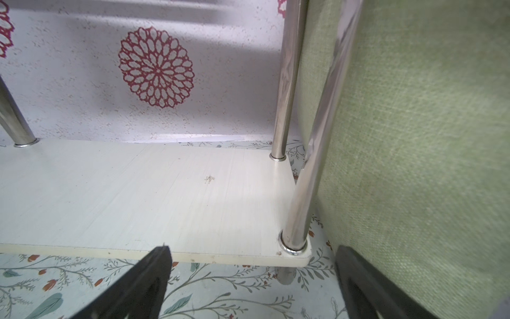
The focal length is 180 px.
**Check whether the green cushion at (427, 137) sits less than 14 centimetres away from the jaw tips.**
Yes.

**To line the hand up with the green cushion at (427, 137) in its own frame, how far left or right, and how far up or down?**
Right 8.6 centimetres, up 5.6 centimetres.

